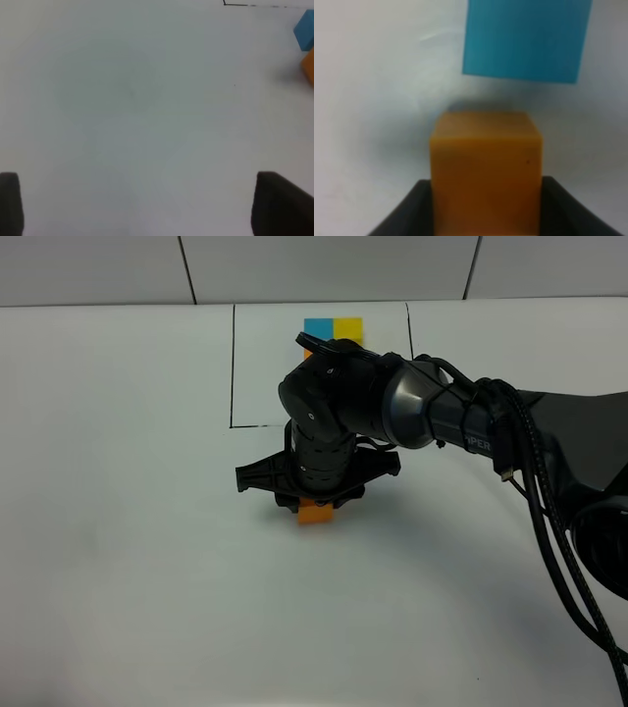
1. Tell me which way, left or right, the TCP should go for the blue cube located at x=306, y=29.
My answer: right.
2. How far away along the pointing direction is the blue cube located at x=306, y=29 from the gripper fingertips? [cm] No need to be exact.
That'd be 37 cm.
